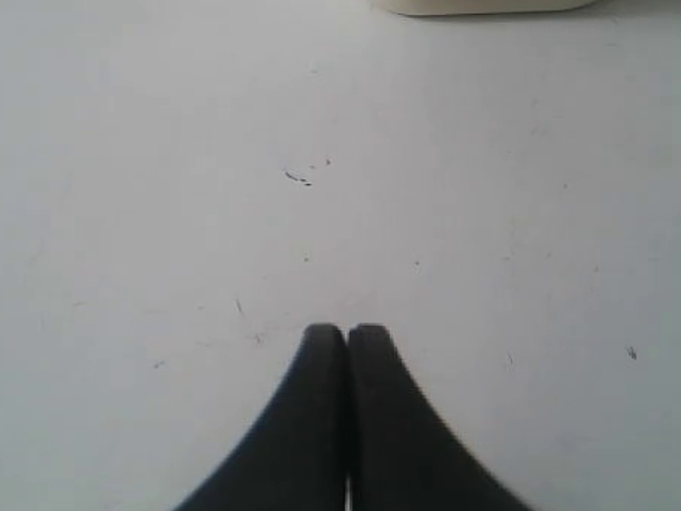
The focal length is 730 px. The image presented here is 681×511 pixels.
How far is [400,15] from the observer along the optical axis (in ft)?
1.278

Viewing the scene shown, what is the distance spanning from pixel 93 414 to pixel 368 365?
173 mm

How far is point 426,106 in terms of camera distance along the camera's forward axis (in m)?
0.341

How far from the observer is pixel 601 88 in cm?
34.1

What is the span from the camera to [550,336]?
0.842 ft

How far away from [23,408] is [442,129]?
202 mm

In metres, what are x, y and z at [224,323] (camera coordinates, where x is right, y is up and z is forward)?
(-0.042, -0.024, 0.268)

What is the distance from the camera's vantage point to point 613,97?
1.105 ft

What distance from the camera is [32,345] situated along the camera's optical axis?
267 millimetres

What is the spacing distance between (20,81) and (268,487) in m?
0.355

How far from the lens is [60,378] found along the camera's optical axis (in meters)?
0.257

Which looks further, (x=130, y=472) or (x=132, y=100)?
(x=132, y=100)

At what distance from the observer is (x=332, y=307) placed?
0.270 metres

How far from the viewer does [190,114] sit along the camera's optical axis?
0.348 metres

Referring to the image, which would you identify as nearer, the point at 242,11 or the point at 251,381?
the point at 251,381

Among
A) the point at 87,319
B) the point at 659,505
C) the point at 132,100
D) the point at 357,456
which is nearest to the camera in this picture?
the point at 357,456

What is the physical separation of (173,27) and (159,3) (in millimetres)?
29

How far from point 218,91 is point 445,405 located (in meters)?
0.197

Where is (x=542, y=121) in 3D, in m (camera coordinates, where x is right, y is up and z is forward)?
(0.091, 0.060, 0.329)

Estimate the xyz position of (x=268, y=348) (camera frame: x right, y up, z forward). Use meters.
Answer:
(-0.025, -0.032, 0.260)

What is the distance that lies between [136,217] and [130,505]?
0.120 meters

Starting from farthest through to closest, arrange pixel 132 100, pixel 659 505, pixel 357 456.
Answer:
pixel 132 100
pixel 659 505
pixel 357 456
